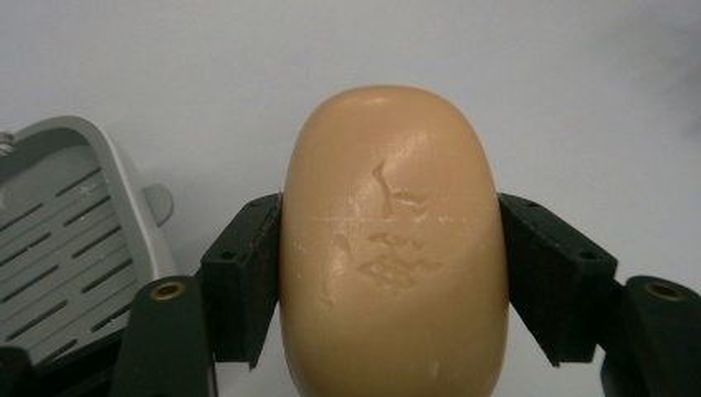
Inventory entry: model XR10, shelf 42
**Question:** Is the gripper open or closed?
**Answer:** It's partly open, with its fingers on either side of the bar.

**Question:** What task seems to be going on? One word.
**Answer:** Grasping

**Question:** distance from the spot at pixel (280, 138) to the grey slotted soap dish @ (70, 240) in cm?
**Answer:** 11.9

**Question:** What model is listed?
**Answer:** The model listed is XR10.

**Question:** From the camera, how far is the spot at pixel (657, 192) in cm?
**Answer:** 22.2

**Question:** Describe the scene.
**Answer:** A smooth, orange-tan bar with rounded ends and engraved characters sits between two black gripper fingers. A grey slotted tray is at the left. The background is a plain, pale surface.

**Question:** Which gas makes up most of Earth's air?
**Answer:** Nitrogen

